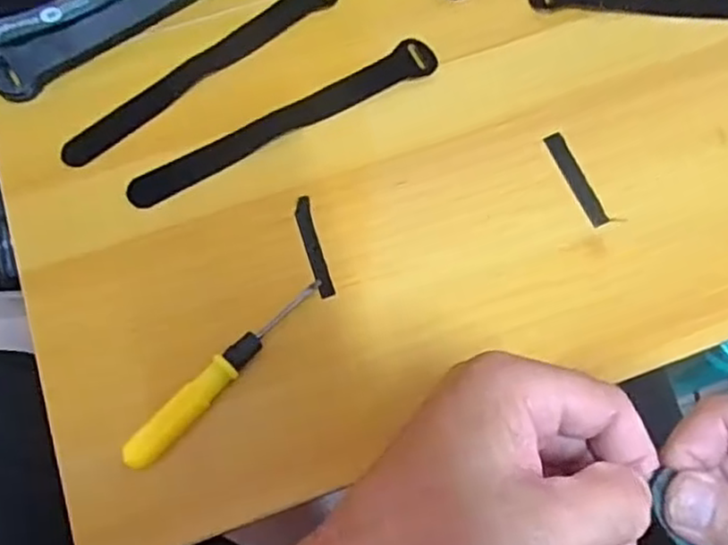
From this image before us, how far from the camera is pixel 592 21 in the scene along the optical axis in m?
0.433

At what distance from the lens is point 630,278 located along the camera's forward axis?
0.385m

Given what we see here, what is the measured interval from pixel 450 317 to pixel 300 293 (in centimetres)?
8.2

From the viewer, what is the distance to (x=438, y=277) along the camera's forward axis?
388mm

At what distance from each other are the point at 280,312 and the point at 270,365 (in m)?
0.029

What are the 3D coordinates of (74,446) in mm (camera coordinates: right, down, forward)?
(-142, 86, 345)

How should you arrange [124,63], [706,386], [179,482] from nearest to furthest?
[179,482]
[124,63]
[706,386]

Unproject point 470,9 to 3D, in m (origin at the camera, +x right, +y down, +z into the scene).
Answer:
(0.067, -0.165, 0.441)

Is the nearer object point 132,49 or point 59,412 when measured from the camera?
point 59,412

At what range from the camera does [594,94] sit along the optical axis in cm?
41.8

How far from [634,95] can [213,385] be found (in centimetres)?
29.2

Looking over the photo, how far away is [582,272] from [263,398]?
7.32 inches

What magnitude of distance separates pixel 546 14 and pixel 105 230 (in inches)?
11.58

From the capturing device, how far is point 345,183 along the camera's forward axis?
0.403 metres

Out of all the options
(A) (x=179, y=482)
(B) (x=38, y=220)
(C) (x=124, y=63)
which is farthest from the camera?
(C) (x=124, y=63)

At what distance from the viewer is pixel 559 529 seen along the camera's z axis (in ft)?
0.710

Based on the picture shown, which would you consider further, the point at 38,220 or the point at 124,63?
the point at 124,63

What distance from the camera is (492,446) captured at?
230mm

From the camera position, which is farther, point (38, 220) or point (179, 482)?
point (38, 220)

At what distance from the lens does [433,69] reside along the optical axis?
428 mm

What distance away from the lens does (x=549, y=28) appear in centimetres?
43.3

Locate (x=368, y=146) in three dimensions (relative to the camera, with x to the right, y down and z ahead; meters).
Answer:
(0.003, -0.073, 0.411)

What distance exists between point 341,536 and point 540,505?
66 mm
